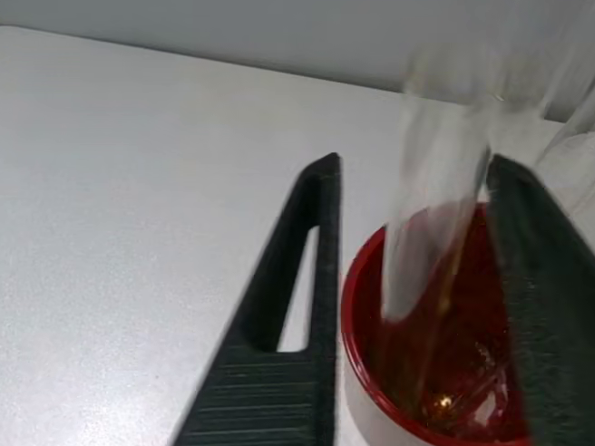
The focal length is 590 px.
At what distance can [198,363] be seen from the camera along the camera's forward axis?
0.267 metres

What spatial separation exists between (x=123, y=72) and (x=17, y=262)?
133 mm

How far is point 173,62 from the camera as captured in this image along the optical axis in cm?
37.2

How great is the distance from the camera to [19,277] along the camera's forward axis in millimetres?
298

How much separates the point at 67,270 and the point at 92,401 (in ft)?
0.221

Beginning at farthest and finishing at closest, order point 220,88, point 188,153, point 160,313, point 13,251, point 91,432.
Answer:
point 220,88
point 188,153
point 13,251
point 160,313
point 91,432

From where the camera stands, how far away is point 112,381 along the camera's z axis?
267mm

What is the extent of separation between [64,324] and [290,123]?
0.156 m

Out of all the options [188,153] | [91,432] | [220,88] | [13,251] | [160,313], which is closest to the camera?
[91,432]

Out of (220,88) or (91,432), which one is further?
(220,88)

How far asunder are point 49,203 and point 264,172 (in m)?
0.112

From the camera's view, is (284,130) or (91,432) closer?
(91,432)

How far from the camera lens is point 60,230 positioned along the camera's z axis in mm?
310

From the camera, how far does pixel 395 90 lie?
35.3 centimetres

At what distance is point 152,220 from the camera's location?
12.18 inches

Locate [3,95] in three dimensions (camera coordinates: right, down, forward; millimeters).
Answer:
(-174, -76, 365)

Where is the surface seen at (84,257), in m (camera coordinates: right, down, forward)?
(-0.103, 0.017, 0.300)

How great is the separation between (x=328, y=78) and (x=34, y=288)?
0.198 metres

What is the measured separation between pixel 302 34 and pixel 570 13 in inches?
5.84

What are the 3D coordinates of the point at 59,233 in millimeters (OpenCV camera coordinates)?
(-118, 5, 309)

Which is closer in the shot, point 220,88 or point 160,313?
point 160,313

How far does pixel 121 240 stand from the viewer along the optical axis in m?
0.305

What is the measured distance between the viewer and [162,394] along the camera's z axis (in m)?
0.262
